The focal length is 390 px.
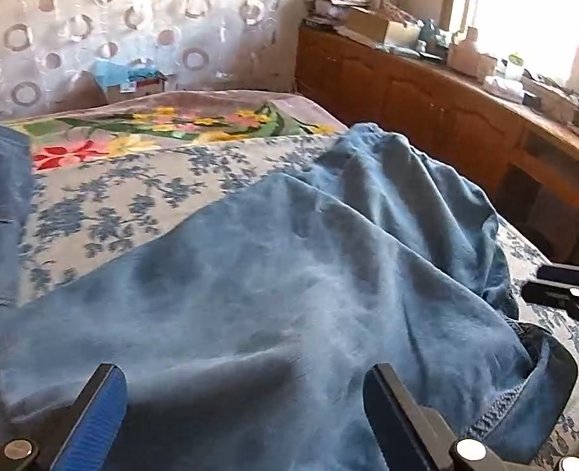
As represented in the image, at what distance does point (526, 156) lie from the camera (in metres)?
1.272

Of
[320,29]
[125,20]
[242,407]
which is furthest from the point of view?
[320,29]

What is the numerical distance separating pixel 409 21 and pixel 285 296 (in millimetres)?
2037

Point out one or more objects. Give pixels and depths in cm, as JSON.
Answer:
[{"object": "cluttered wooden cabinet", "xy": [445, 100], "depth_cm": 154.2}]

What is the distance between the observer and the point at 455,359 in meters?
0.207

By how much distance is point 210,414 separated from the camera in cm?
13.7

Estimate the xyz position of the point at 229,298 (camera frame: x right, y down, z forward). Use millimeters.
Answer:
(-34, 36, 220)

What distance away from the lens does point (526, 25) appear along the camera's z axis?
1.470 metres

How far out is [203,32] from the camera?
195.5cm

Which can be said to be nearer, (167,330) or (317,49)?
(167,330)

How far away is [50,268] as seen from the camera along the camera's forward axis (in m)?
0.267

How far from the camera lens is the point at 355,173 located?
415 mm

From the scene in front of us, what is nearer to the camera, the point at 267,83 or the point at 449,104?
the point at 449,104

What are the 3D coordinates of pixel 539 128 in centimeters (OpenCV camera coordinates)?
(93.2, -41.0, 120.0)

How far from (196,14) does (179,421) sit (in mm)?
2226

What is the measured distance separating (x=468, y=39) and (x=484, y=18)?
0.289 m

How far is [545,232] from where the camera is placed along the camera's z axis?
1404 millimetres

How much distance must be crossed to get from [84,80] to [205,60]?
0.680m
